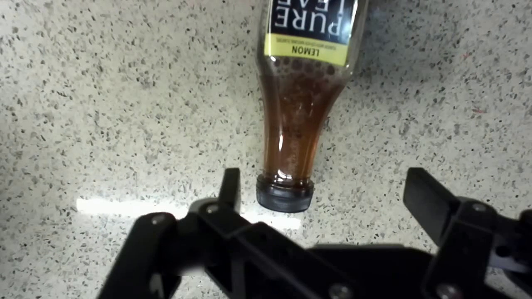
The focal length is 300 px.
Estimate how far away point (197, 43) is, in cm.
23.7
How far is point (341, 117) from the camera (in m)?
0.25
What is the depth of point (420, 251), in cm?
9.7
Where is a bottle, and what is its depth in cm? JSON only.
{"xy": [311, 29], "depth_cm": 17.5}
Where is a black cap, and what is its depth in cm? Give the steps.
Location: (287, 199)
Endpoints: (256, 191), (310, 199)
Apparent size = sqrt((310 - 256)^2 + (199 - 191)^2) = 55 px
Actual size: about 3.7 cm
Depth = focal length * actual size / apparent size = 300 * 3.7 / 55 = 20.2 cm
